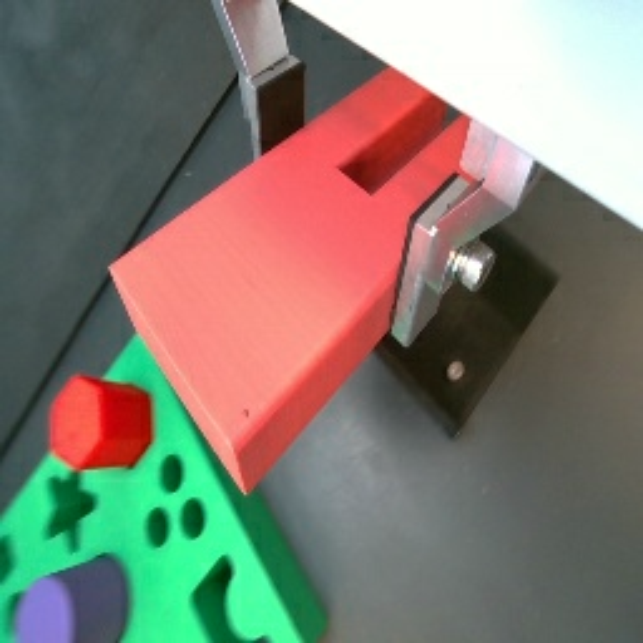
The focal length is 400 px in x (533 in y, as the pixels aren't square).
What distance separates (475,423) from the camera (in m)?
0.287

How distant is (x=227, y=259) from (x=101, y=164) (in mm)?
328

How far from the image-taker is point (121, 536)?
30.8cm

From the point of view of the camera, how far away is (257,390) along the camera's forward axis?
0.104 meters

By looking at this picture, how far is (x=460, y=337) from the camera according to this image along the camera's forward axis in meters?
0.293

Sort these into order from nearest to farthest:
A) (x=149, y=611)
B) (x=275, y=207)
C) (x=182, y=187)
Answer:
(x=275, y=207) < (x=149, y=611) < (x=182, y=187)

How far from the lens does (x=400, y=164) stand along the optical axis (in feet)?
0.616

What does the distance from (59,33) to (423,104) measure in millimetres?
344

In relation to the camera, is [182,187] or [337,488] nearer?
[337,488]

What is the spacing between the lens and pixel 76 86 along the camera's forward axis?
0.359m

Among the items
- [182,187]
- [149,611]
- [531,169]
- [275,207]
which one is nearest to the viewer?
[531,169]

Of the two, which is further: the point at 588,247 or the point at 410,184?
the point at 588,247

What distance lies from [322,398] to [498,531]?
0.693 ft

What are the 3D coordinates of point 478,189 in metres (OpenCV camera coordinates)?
(0.047, -0.029, 0.112)

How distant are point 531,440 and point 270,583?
0.196 meters

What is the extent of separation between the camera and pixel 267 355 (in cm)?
11.0

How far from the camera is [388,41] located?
0.082 m

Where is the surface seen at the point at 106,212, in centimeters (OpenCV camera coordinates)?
(-20.9, -8.5, 39.5)

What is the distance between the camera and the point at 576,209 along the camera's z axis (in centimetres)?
28.9

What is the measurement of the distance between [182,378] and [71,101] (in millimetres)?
357

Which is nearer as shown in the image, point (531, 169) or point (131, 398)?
point (531, 169)

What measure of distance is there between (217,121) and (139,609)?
33.9 cm

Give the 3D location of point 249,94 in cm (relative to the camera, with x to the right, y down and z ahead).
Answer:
(-2.4, -6.5, 14.7)
